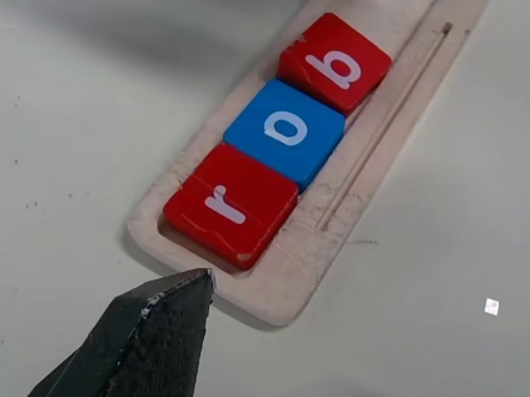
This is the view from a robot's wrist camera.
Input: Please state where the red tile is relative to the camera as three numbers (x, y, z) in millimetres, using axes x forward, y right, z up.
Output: (152, -32, 14)
